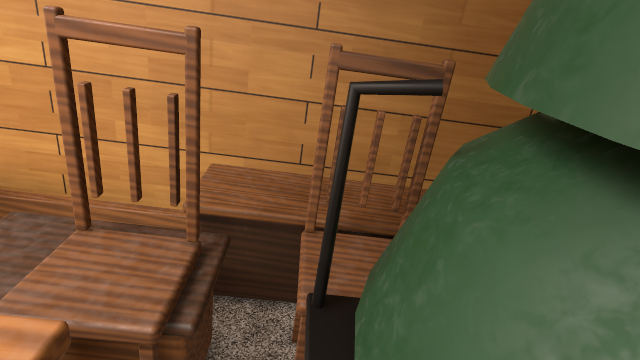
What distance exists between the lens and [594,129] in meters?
0.435

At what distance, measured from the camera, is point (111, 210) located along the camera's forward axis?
7.213 ft

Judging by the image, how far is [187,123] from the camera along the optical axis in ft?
3.776

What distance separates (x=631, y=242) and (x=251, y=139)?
77.80 inches

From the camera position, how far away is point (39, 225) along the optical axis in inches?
54.53

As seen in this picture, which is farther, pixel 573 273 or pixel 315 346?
pixel 315 346

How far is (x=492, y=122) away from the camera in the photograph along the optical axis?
221.2 cm

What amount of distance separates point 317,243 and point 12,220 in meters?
1.137

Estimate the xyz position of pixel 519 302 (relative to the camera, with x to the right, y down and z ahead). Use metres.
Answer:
(0.261, 0.160, 0.490)

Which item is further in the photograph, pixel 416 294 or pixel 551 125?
pixel 551 125

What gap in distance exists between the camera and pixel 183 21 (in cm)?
196.9

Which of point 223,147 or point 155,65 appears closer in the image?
point 155,65

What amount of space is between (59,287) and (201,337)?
53.7 centimetres

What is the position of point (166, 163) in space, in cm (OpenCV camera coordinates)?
(-94.1, -10.1, 229.5)

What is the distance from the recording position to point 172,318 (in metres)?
1.077

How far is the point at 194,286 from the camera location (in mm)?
1207

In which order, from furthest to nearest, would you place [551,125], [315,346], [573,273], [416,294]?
[315,346]
[551,125]
[416,294]
[573,273]

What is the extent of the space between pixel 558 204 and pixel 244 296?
5.367 ft

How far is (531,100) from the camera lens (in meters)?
0.542

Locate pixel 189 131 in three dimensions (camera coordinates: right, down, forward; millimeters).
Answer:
(-405, -150, 1161)

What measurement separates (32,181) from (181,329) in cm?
193.8

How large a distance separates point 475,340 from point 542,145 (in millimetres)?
378

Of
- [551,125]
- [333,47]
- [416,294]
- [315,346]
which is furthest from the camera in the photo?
[333,47]
